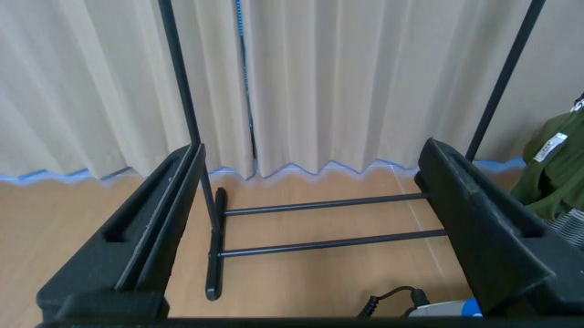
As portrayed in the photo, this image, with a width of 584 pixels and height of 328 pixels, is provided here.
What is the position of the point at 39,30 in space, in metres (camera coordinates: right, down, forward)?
(-0.697, -0.369, 0.838)

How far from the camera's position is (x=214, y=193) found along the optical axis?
112.7 centimetres

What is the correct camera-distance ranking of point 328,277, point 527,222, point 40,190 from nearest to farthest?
point 527,222, point 328,277, point 40,190

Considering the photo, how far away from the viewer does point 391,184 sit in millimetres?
1138

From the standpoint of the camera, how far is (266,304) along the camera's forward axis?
0.80 metres

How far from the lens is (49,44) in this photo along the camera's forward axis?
86.5cm

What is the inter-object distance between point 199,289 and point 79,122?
70.4 cm

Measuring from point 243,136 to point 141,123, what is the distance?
13.85 inches

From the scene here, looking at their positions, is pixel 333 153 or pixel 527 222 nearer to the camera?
pixel 527 222

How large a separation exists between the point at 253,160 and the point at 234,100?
26.4cm

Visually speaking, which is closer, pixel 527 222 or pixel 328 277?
pixel 527 222

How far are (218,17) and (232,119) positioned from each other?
1.061 ft

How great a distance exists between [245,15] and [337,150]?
0.58m

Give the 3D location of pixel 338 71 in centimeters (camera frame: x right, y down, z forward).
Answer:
(15.6, -29.2, 95.9)

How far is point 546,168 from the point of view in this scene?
22.07 inches

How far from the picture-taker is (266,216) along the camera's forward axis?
103.4 cm

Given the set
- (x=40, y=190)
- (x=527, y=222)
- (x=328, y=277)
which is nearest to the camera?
(x=527, y=222)

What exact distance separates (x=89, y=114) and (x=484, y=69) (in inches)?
50.84

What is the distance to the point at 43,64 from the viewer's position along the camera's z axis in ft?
2.91

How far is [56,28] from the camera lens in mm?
851

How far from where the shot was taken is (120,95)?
95.0 cm

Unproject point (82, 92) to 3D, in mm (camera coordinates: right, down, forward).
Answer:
(-676, -230, 978)

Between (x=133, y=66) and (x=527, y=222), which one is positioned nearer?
(x=527, y=222)
